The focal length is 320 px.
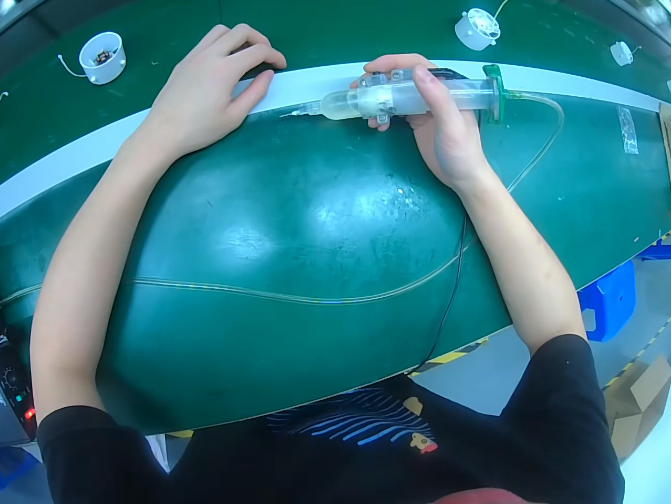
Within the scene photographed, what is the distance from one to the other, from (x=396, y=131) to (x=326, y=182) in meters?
0.091

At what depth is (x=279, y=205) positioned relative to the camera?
29.9cm

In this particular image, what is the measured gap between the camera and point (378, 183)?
1.035 feet

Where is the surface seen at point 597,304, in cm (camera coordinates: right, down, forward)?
(93.4, 18.1, 86.2)

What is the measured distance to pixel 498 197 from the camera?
0.917 feet

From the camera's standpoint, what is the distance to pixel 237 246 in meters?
0.294

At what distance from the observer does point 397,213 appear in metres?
0.322

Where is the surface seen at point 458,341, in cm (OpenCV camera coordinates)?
(14.3, 10.5, 35.0)

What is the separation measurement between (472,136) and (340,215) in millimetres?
143

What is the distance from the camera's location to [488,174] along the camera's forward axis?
0.893ft

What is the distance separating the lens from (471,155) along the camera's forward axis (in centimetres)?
25.2

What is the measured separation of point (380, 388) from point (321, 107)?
0.338 meters

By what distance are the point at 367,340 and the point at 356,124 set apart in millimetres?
222

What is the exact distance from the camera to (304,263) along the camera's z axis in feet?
1.009

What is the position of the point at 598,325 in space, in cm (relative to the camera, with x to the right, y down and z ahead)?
(96.3, 26.3, 87.2)

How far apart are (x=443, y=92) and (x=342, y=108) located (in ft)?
0.281

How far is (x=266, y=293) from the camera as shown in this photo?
305mm
